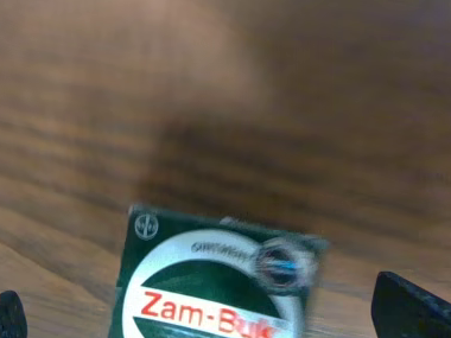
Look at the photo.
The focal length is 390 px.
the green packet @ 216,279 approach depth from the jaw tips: 2.4 cm
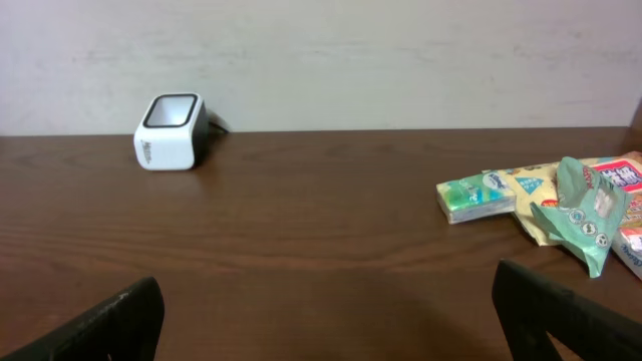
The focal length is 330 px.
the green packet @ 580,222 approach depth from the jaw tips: 20.2 cm
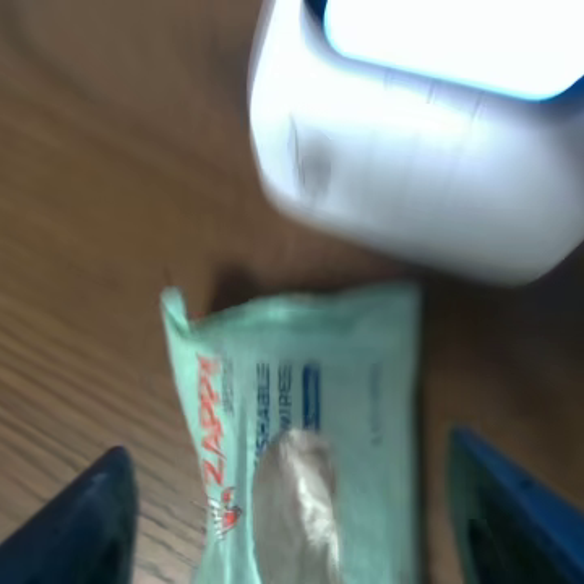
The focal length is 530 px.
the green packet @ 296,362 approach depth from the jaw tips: 6.7 cm
